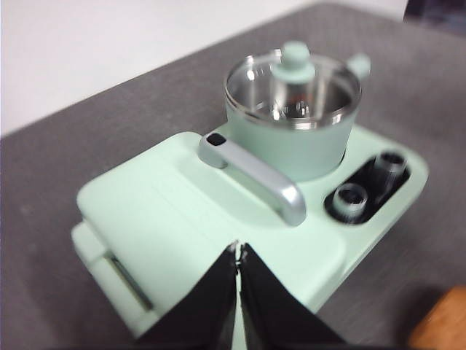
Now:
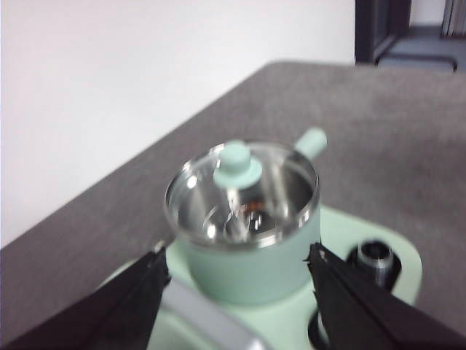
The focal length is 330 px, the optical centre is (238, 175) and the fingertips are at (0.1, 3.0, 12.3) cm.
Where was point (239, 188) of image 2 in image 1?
[292, 82]
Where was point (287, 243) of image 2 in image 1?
[321, 133]
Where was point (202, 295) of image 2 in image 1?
[251, 154]
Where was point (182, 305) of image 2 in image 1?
[235, 157]
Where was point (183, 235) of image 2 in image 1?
[240, 108]
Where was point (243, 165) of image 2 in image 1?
[301, 63]
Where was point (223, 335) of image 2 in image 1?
[268, 179]
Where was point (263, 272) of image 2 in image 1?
[297, 152]
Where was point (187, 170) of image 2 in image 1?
[249, 61]
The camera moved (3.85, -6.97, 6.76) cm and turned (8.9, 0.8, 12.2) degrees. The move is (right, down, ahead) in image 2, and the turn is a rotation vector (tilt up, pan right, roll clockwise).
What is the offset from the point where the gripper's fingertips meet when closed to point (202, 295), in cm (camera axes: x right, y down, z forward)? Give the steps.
Same point in image 1: (251, 154)
Lens distortion: small
With the camera's turn undone = (251, 154) rotated by (-8.9, -0.8, -12.2) degrees = (247, 203)
Parallax in y = 203 - 295 = -92 px
Pixels from centre = 203 - 175 = 28 px
Depth = (focal length * move down - pixels from centre * move ahead) / parallax = (330 * (-6.97) - 28 * 6.76) / (-92) = (-2300.1 - 189.28) / (-92) = -2489.38 / (-92) = 27.1 cm
Right of the camera = (x - centre x) * depth / focal length = (202 - 238) * 27.1 / 330 = -3.0 cm
Down from the camera = (y - centre y) * depth / focal length = (295 - 175) * 27.1 / 330 = 9.9 cm
From the fingertips = (right, down, depth) - fingertips = (-3.0, 9.9, 27.1) - (0.1, 3.0, 12.3) = (-3.1, 6.9, 14.8) cm
Is that point where the fingertips would close? no
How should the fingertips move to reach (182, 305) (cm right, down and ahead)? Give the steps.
Same point in image 1: (235, 157)
Lens distortion: small
With the camera's turn undone = (235, 157) rotated by (-8.9, -0.8, -12.2) degrees = (232, 210)
Parallax in y = 210 - 305 = -95 px
Pixels from centre = 210 - 175 = 35 px
Depth = (focal length * move down - pixels from centre * move ahead) / parallax = (330 * (-6.97) - 35 * 6.76) / (-95) = (-2300.1 - 236.6) / (-95) = -2536.7 / (-95) = 26.7 cm
Right of the camera = (x - centre x) * depth / focal length = (182 - 238) * 26.7 / 330 = -4.5 cm
Down from the camera = (y - centre y) * depth / focal length = (305 - 175) * 26.7 / 330 = 10.5 cm
From the fingertips = (right, down, depth) - fingertips = (-4.5, 10.5, 26.7) - (0.1, 3.0, 12.3) = (-4.6, 7.5, 14.4) cm
Is that point where the fingertips would close? no
